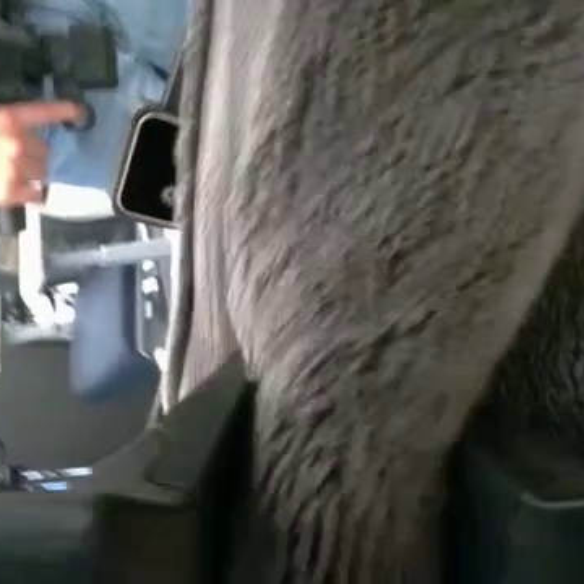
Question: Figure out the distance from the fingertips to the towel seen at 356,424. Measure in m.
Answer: I'd put it at 0.033m.

